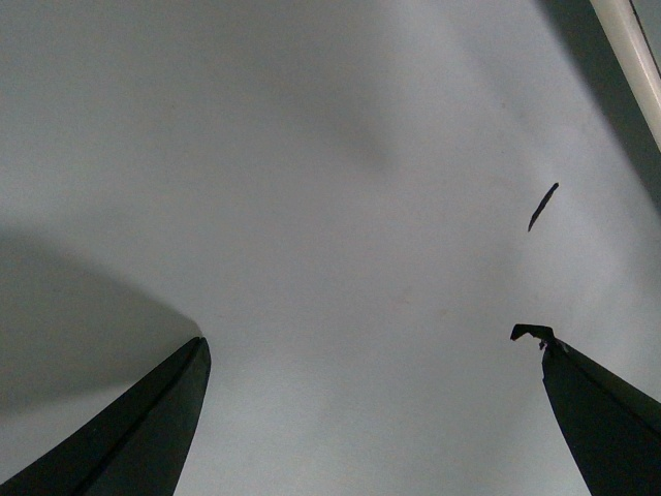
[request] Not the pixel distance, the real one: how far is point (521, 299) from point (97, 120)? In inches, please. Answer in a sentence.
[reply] Measured point to point, point (521, 299) and point (97, 120) are 5.7 inches apart.
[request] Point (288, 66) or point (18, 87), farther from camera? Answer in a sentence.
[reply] When point (288, 66) and point (18, 87) are compared by camera distance, the farther is point (288, 66).
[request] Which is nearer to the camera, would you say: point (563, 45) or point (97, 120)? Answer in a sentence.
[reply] Between point (563, 45) and point (97, 120), the lens is nearest to point (97, 120).
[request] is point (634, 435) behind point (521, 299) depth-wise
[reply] No.
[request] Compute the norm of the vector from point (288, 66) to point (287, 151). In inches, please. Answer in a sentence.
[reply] Going straight from point (288, 66) to point (287, 151) covers 0.7 inches.
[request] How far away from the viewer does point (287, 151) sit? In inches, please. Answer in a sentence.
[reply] The camera sees point (287, 151) at a depth of 3.9 inches.
